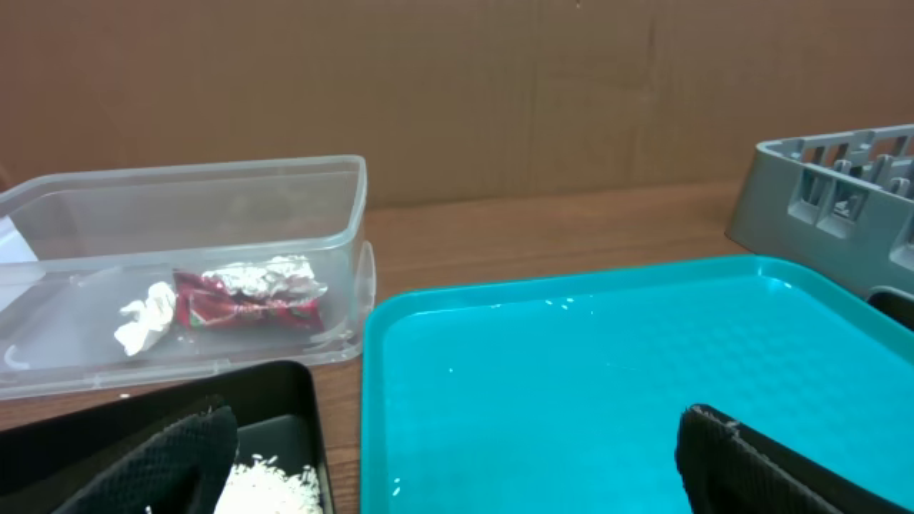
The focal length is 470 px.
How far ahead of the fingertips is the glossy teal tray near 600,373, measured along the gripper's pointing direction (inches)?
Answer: 7.8 in.
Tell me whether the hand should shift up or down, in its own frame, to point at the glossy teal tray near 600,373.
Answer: Down.
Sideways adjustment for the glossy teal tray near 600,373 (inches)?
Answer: Right 4.1 in.
